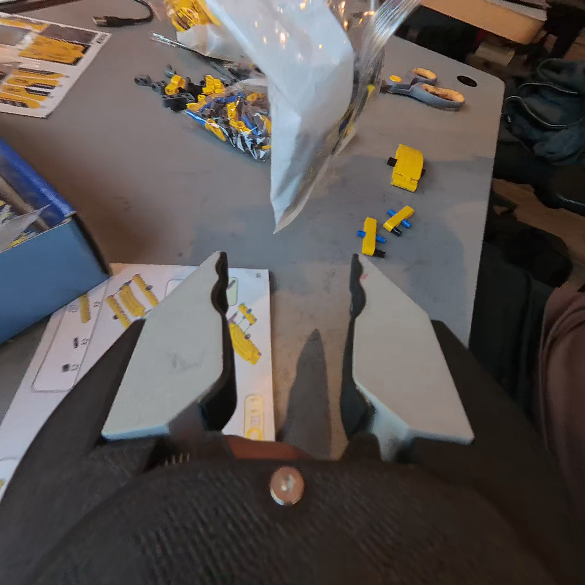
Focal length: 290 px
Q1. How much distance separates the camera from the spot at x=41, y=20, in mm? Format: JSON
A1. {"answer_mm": 330}

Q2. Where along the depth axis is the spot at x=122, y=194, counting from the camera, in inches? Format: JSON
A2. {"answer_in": 8.8}

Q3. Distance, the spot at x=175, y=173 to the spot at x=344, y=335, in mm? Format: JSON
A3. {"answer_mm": 194}

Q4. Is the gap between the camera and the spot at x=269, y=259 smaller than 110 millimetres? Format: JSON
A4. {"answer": false}

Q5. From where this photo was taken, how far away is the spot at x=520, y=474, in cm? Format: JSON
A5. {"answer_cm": 5.7}

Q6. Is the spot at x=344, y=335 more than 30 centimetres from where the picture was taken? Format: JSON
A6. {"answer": false}

